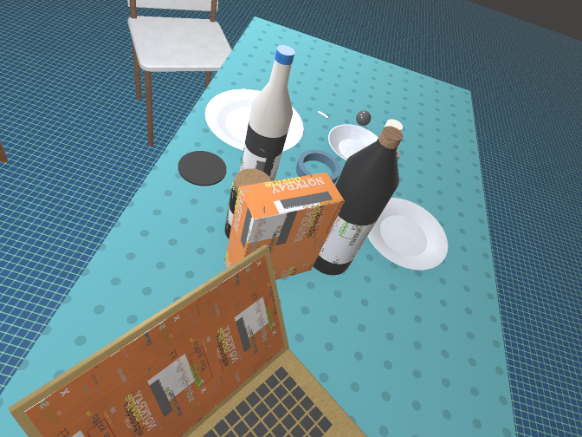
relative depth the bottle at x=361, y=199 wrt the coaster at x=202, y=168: -253 millimeters.
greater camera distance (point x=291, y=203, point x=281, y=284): Point x=281, y=284.
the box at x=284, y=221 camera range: 604 millimeters.
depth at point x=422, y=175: 1033 millimeters.
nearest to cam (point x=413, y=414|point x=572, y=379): Point x=413, y=414.
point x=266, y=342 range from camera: 619 millimeters.
